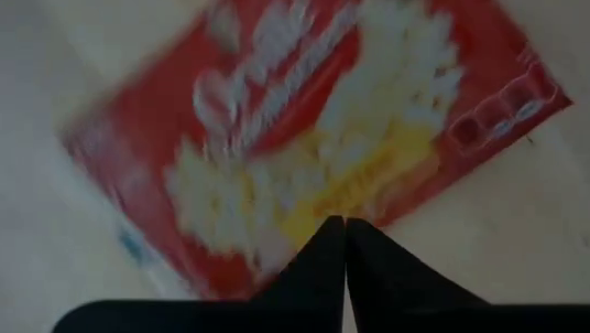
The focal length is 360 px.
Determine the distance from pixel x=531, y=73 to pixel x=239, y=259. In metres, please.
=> I get 0.140 m.
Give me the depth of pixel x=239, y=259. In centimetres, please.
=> Roughly 15.4 cm from the viewpoint.
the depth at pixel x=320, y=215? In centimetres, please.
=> It's 14.7 cm away.
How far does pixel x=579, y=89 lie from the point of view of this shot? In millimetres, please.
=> Roughly 141 mm from the viewpoint.
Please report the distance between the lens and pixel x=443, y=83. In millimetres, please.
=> 134 mm.
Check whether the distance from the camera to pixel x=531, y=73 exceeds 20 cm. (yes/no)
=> No.
